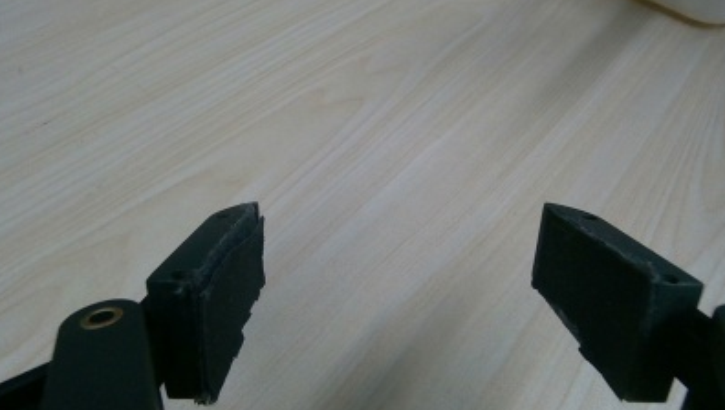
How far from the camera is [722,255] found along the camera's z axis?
0.171m

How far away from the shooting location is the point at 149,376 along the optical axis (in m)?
0.053

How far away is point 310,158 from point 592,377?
0.149m

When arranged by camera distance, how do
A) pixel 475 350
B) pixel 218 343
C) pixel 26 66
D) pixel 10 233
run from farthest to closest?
1. pixel 26 66
2. pixel 10 233
3. pixel 475 350
4. pixel 218 343

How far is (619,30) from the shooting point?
0.262 metres

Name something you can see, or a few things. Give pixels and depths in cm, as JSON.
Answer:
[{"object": "white bin", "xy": [700, 4], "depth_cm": 26.1}]

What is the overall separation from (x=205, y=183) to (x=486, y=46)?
187mm

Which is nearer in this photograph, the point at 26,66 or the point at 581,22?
the point at 26,66

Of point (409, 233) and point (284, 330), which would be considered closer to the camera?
point (284, 330)

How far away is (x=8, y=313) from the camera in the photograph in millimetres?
153

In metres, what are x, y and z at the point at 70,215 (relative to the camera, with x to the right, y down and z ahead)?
(-0.130, 0.004, 0.177)

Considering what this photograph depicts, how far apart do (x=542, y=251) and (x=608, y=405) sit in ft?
0.270

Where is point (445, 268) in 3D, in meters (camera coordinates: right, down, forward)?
(0.035, 0.026, 0.166)

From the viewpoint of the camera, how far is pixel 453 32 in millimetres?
257

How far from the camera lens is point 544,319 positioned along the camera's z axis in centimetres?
15.5

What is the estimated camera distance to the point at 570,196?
0.187 meters

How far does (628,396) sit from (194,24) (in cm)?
28.5

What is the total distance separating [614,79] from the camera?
0.234 metres
